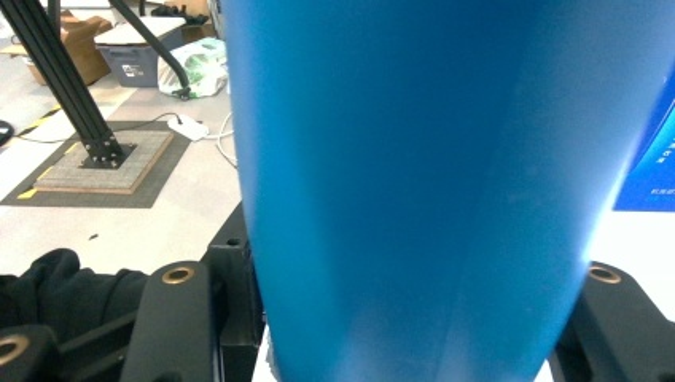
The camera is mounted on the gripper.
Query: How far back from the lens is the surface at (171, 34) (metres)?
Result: 2.103
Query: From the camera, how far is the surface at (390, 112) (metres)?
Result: 0.039
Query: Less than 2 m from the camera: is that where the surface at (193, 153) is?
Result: yes
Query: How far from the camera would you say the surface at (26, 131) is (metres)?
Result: 1.794
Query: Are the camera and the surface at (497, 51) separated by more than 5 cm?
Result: no
